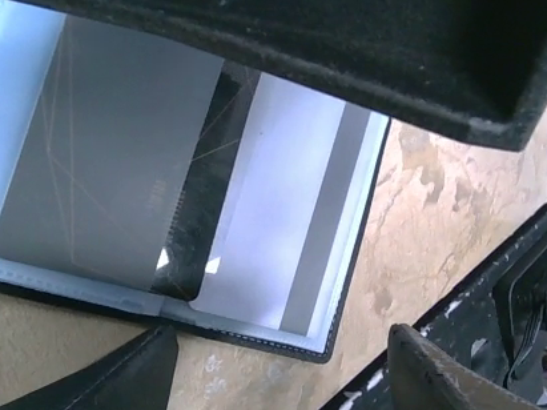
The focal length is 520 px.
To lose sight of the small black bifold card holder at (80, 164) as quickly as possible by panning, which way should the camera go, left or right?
Right
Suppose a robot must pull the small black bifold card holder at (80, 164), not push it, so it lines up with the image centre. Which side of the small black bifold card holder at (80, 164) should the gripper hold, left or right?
Right
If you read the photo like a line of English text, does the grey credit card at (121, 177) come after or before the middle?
Before
